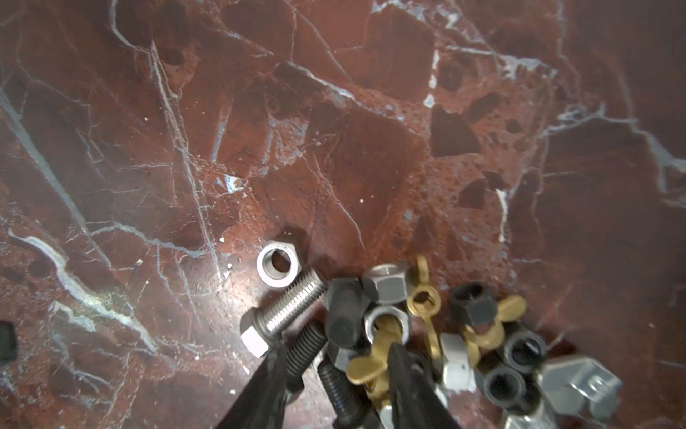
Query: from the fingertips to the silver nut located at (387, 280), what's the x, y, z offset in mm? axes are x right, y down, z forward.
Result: 24, -21, 22
